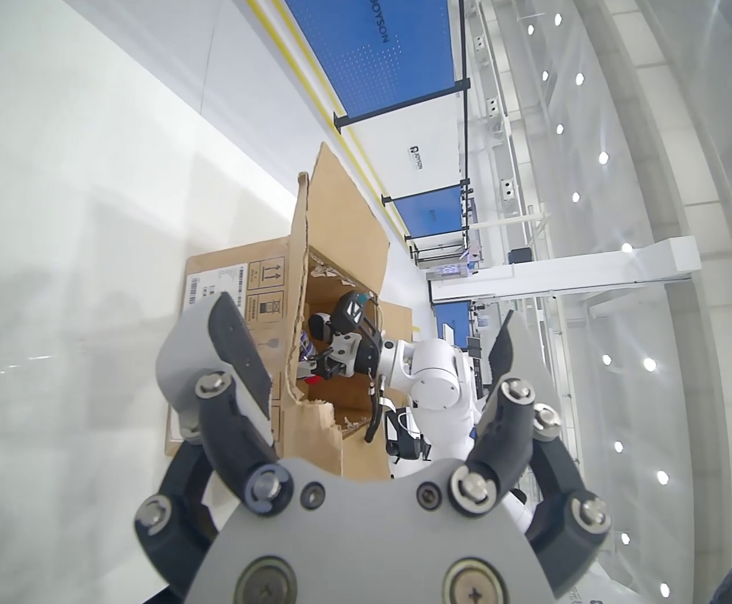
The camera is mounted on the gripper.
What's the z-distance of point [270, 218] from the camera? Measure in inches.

20.6in

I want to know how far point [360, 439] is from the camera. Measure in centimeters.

41.9cm

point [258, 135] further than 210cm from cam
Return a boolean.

false

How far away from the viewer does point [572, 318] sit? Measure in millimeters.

5880mm

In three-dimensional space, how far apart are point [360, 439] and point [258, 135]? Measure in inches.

62.8in

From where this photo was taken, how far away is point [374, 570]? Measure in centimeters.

4.7cm

